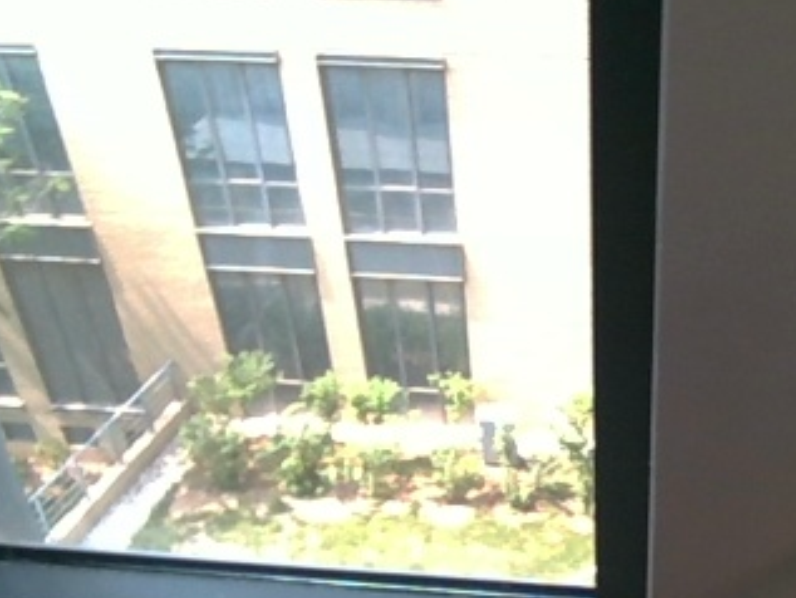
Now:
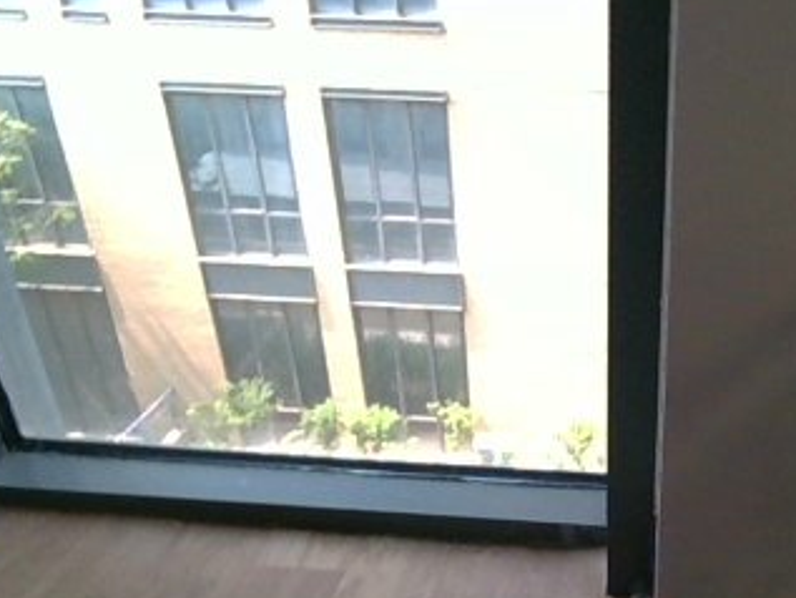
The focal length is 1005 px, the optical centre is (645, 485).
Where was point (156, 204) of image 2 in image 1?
[152, 175]
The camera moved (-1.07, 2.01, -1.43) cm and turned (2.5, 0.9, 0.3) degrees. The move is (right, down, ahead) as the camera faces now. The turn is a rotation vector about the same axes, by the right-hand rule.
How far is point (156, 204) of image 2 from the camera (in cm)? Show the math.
In image 1: (152, 175)
Lens distortion: small
Corrected for the turn = (152, 175) rotated by (-2.5, -0.9, -0.3) degrees = (137, 223)
Parallax in x = 137 − 156 = -19 px
Pixels from centre = 137 − 645 = -508 px
Depth = (focal length × move right − pixels from centre × move ahead) ÷ parallax = (1005 × (-1.07) − (-508) × (-1.43)) ÷ (-19) = (-1075.35 − 726.44) ÷ (-19) = -1801.79 ÷ (-19) = 94.8 cm
